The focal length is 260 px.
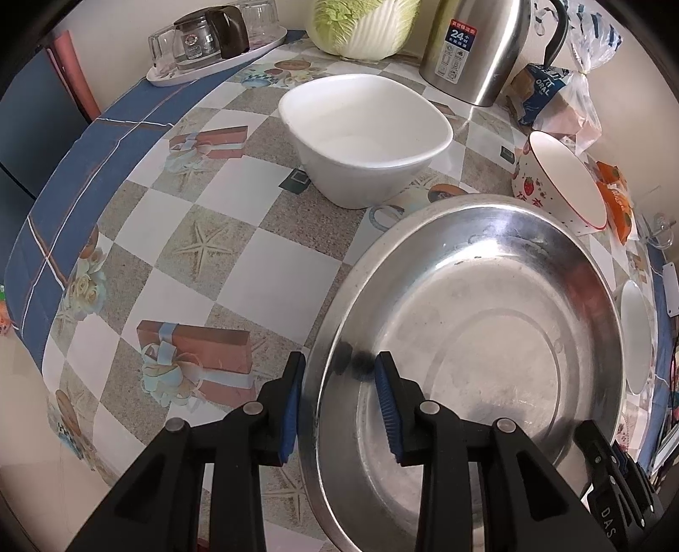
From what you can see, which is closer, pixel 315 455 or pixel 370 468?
pixel 315 455

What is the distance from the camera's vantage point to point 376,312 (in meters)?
0.123

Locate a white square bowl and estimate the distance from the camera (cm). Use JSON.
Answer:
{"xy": [364, 140], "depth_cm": 21.7}

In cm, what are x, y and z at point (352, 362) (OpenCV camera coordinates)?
(0.6, 3.8, 11.2)

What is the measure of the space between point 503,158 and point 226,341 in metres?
0.324

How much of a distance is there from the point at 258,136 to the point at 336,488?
26.9 cm

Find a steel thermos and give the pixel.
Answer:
(475,46)

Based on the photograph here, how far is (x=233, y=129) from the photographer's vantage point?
21.8 cm

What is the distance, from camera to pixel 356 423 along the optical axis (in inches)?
4.30

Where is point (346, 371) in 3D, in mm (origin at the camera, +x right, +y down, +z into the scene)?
(3, 41, 107)

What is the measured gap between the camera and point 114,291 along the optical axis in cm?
15.4

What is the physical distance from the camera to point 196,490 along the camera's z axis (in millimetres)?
43

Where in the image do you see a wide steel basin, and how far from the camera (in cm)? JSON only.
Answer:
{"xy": [488, 319], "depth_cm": 13.5}

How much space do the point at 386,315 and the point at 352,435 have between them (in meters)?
0.062

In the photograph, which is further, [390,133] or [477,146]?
[477,146]

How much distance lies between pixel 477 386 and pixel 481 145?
0.253m

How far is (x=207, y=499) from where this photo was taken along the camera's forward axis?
10.8 cm

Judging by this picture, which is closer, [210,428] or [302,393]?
[210,428]

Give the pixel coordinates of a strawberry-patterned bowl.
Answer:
(557,182)

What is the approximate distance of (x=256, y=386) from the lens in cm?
14.2

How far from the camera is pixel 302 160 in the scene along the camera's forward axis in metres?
0.164
